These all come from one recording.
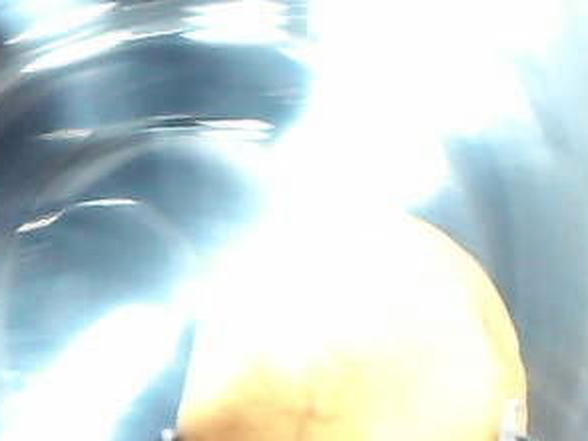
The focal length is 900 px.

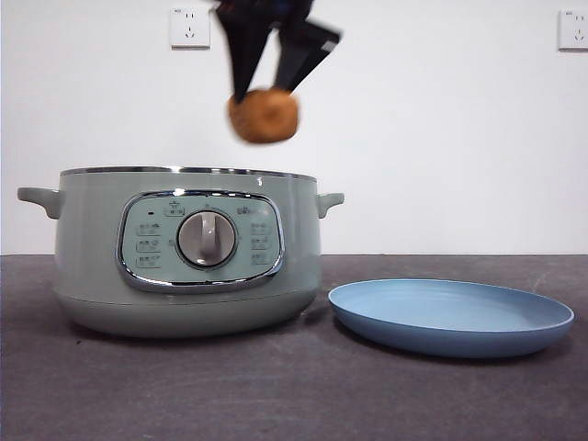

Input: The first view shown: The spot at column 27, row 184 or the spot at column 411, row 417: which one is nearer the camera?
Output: the spot at column 411, row 417
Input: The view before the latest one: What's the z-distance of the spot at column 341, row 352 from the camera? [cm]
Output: 12.2 cm
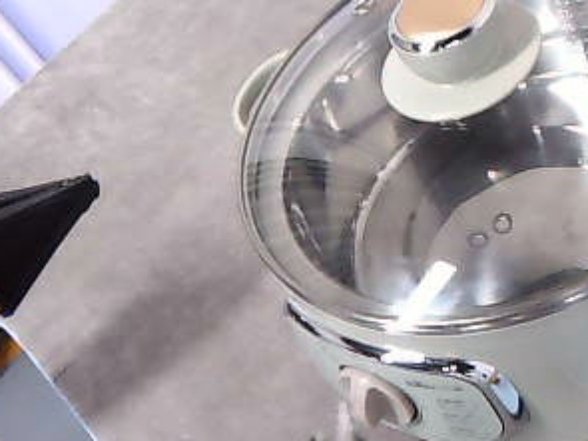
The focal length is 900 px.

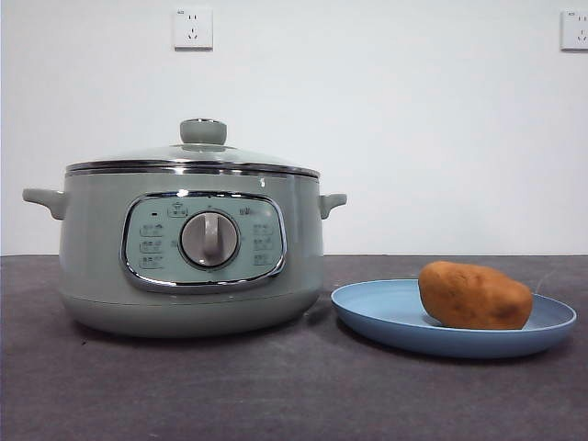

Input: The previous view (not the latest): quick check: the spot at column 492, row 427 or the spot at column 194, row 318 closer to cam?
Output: the spot at column 492, row 427
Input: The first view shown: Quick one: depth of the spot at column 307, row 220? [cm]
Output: 13.5 cm
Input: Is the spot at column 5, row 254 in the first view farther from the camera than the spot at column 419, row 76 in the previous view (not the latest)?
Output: no
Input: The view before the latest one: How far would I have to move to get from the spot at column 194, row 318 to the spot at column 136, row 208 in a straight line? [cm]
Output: 12.8 cm
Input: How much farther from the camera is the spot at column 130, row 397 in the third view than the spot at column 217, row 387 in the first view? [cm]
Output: 44.7 cm
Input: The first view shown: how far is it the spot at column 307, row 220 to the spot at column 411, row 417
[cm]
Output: 3.4 cm
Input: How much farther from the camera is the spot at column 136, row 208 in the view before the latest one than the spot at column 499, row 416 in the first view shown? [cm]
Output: 55.8 cm
